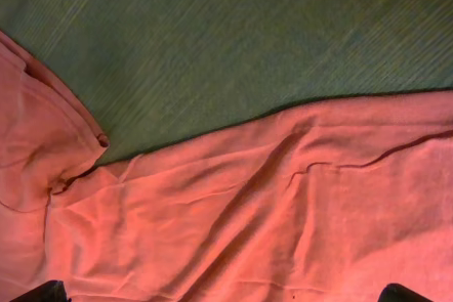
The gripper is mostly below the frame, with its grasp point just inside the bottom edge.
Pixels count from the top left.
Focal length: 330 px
Would a move to the left bring the gripper in line with the sleeve near (1, 108)?
1) No
2) Yes
Answer: 2
Estimate the straight-line distance from the gripper tips to the clothes near (288, 220).
1) 0.129 meters
2) 0.200 meters
Answer: 2
How far into the scene is the sleeve near (1, 108), counting from the camera?
1) 0.320 meters
2) 0.481 meters
3) 0.722 meters
Answer: 1
